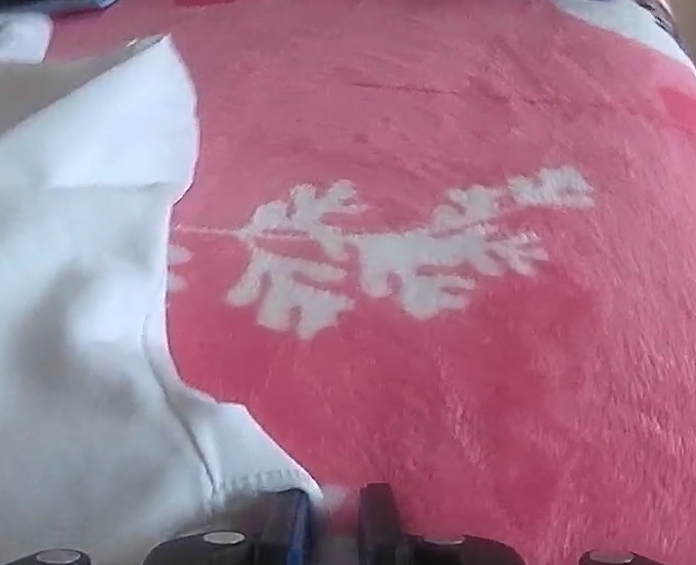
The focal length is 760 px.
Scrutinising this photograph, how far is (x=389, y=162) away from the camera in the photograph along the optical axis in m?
0.28

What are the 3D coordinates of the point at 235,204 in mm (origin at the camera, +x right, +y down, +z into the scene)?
(-38, -26, 254)

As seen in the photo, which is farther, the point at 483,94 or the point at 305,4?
the point at 305,4

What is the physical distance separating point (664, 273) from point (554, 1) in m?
0.27

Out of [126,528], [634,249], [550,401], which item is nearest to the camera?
[126,528]

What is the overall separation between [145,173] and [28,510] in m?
0.14

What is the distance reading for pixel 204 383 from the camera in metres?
0.19

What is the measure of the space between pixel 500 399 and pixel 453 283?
46 millimetres

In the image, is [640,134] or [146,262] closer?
[146,262]

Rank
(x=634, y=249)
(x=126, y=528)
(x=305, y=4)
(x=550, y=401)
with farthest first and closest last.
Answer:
1. (x=305, y=4)
2. (x=634, y=249)
3. (x=550, y=401)
4. (x=126, y=528)

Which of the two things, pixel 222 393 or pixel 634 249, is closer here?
pixel 222 393

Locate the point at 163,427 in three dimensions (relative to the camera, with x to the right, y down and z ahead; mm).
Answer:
(-34, 26, 135)

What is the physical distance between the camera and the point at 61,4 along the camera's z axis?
44.7cm

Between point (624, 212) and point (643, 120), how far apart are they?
7.7 centimetres

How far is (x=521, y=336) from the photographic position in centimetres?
20.2

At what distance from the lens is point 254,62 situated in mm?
355

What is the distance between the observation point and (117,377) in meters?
0.14

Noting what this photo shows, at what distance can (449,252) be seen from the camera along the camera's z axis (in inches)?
9.09

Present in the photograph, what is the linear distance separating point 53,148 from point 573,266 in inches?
6.39

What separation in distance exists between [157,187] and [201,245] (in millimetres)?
23

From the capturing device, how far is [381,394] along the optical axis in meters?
0.19

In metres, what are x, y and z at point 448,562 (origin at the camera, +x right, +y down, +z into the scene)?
(0.013, 0.036, 0.093)

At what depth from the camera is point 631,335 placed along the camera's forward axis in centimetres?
20.3
